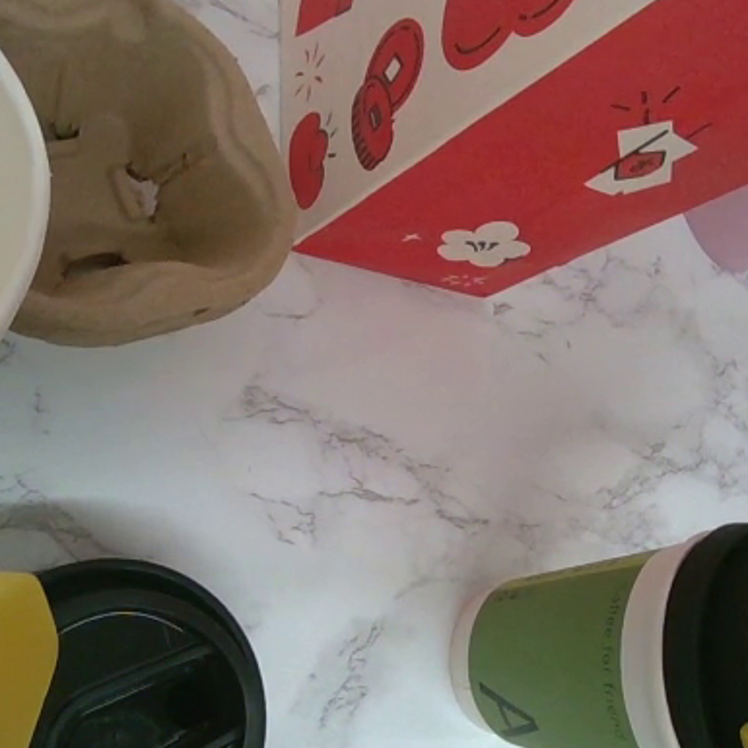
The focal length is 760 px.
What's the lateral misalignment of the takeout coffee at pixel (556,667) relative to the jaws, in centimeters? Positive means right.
4.1

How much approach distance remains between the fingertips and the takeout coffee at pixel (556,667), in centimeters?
10.7

